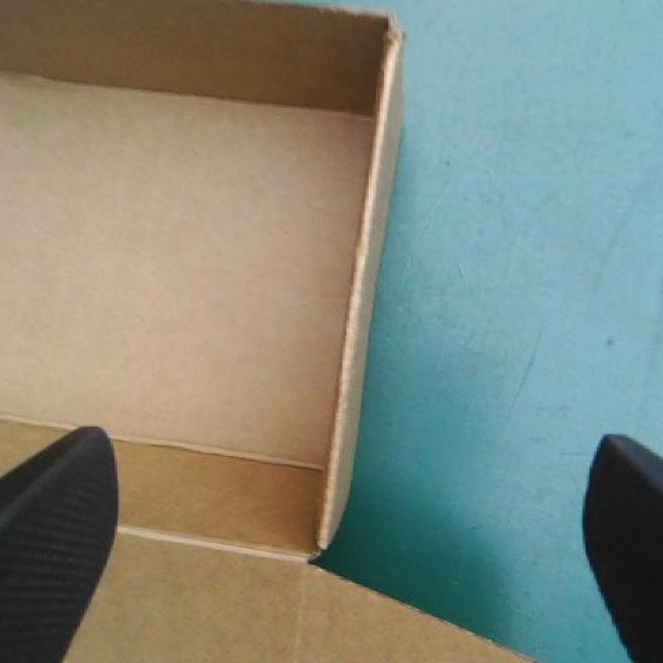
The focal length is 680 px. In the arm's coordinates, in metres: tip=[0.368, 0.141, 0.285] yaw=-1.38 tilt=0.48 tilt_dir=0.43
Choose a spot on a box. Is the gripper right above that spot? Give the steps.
Box: pixel (148, 185)
Going straight down, the gripper lands at: (395, 409)
Error right in the picture ~ -0.126 m
Error up in the picture ~ 0.109 m
Picture right, in the arm's axes = (cos(yaw), sin(yaw)) = (cos(-1.38), sin(-1.38)) = (0.190, -0.982)
Picture up, in the arm's axes = (-sin(yaw), cos(yaw)) = (0.982, 0.190)
Move = error right * picture right + error up * picture up = -0.126 * (0.190, -0.982) + 0.109 * (0.982, 0.190) = (0.083, 0.144) m
Goal = tip + move = (0.368, 0.141) + (0.083, 0.144) = (0.451, 0.285) m
Distance to move = sqrt(0.083**2 + 0.144**2) = 0.166 m
Lined up (within 0.02 m)? 0.166 >= 0.02, so no
